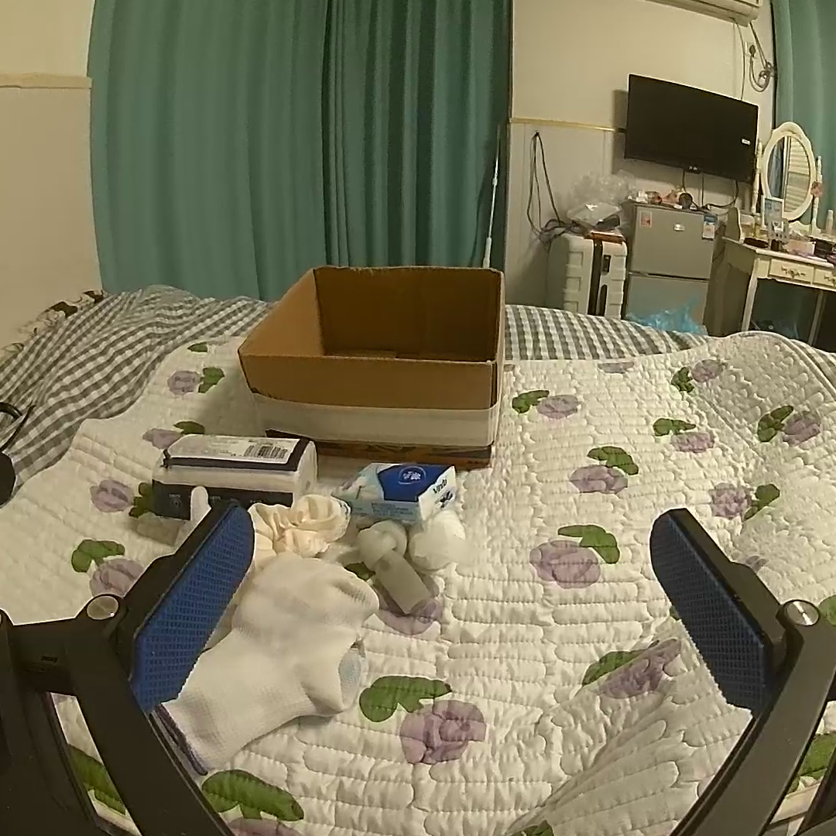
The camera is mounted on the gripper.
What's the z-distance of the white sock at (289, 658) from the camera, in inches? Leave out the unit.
7.1
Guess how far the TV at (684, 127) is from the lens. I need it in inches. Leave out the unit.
74.8
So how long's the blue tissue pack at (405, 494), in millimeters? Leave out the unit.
83
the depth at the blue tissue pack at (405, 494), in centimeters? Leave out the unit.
29.7
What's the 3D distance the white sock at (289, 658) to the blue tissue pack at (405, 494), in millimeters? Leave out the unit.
135
